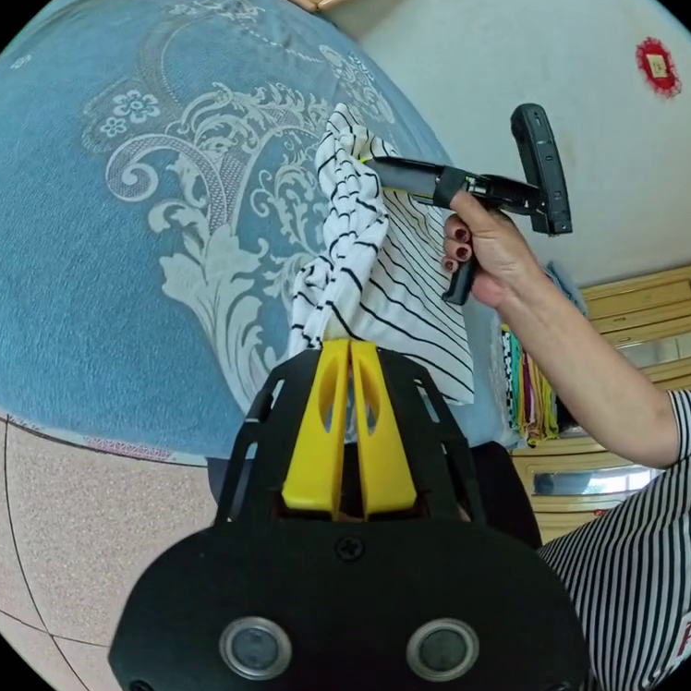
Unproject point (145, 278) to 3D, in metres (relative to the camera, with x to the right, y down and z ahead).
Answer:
(-0.135, -0.046, 0.142)

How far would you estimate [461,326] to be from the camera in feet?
1.539

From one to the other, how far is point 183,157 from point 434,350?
368 mm

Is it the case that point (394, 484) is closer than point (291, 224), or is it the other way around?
point (394, 484)

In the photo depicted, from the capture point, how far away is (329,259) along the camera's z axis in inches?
10.63

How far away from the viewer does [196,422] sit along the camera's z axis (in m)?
0.163

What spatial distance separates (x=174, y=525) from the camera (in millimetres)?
612

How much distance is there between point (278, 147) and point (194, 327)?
0.250m

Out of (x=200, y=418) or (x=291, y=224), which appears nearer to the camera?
(x=200, y=418)

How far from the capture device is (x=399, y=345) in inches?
11.50

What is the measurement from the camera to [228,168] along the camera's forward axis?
0.206 metres

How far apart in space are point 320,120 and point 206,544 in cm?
51.2

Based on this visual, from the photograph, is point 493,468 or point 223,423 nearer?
point 223,423

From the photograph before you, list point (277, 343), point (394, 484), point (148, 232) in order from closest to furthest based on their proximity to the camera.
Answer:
point (394, 484)
point (148, 232)
point (277, 343)

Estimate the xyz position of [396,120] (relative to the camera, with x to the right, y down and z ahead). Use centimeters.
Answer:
(15.7, -70.8, 62.8)

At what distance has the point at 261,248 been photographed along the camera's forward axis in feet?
0.738

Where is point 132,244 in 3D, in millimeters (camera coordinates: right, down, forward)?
(-147, -71, 136)

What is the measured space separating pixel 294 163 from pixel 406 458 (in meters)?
0.342

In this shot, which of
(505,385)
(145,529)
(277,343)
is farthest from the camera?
(505,385)

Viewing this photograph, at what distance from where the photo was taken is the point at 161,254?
0.500 ft

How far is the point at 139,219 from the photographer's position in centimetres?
14.1

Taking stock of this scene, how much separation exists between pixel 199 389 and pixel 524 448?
8.311ft

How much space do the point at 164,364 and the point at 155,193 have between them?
0.442ft
